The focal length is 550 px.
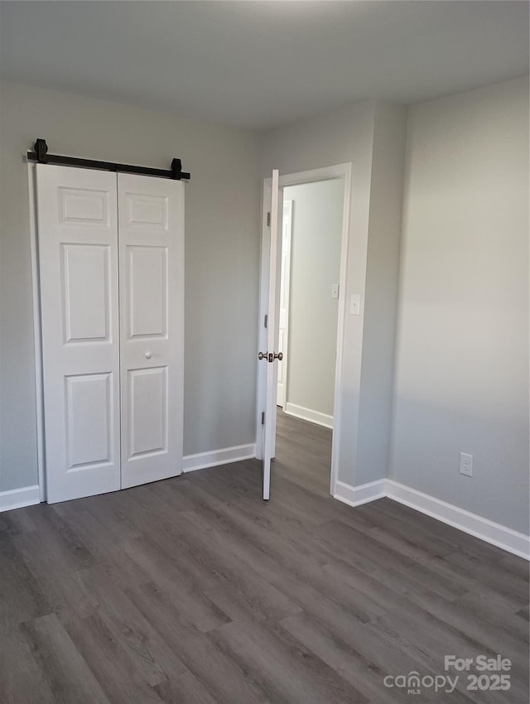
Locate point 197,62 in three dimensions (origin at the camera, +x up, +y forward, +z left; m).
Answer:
(1.40, 2.65, 0.33)

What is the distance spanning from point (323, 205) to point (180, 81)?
2.45m

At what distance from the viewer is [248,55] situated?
2.53 meters

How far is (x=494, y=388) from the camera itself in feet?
9.80

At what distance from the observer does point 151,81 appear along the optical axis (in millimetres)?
2961

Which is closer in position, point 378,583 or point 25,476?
point 378,583

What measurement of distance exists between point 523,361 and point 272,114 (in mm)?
2158

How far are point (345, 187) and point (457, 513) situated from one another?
207cm

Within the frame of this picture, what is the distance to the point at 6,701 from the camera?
187cm

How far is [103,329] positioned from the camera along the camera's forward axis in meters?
3.43

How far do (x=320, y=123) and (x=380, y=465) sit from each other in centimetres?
225

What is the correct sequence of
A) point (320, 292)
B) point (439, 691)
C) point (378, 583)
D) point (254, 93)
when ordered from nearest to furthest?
point (439, 691) → point (378, 583) → point (254, 93) → point (320, 292)

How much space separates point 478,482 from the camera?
3113mm

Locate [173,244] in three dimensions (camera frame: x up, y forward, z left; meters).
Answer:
(0.71, 3.63, 0.61)

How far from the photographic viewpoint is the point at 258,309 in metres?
4.24

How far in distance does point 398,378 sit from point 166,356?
5.08 feet

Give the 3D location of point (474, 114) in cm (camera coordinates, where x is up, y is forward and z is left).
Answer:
(130, 299, -114)

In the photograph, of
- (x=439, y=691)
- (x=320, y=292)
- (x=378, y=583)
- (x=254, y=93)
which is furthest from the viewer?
(x=320, y=292)

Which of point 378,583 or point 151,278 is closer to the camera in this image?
point 378,583

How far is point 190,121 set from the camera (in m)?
3.68

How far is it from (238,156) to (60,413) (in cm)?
216

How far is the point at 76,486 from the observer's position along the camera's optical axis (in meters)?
3.47
